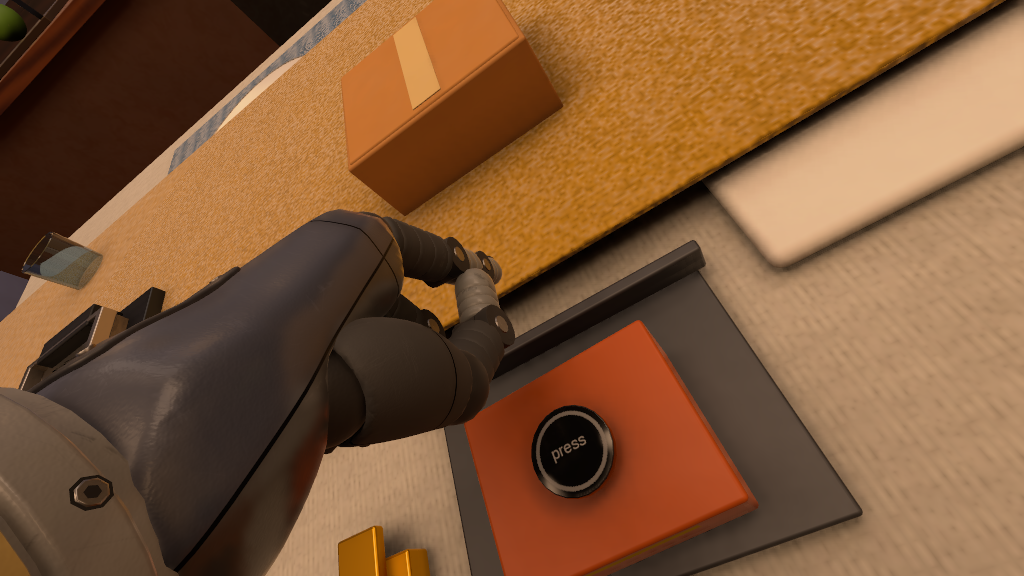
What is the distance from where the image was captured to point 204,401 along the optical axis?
6.8 centimetres

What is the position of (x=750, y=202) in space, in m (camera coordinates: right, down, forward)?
(0.128, -0.046, 0.246)

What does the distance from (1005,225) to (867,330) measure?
0.071 meters

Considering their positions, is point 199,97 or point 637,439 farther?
point 199,97

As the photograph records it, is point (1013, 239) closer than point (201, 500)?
No

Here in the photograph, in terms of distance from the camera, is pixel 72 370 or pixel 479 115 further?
pixel 479 115

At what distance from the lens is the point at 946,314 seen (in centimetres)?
19.5

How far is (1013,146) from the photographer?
20.1 centimetres

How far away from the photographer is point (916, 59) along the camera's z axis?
234 millimetres

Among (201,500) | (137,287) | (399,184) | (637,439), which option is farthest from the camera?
(137,287)

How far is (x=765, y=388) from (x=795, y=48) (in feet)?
0.620

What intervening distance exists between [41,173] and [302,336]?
2.468 m

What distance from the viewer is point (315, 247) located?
0.360 feet

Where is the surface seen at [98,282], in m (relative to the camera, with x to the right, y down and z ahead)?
(-0.617, -0.008, 0.683)

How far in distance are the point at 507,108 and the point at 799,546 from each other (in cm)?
29.2

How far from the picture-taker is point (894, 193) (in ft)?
0.699

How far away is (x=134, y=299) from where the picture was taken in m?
0.583

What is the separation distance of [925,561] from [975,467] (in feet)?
0.131

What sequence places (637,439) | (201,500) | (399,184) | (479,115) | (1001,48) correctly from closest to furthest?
1. (201,500)
2. (637,439)
3. (1001,48)
4. (479,115)
5. (399,184)

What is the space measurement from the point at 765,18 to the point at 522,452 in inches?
11.22

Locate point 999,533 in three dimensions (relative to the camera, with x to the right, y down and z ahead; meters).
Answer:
(0.172, 0.087, 0.162)

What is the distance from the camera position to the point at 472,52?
0.304 meters

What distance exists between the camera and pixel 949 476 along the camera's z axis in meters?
0.174
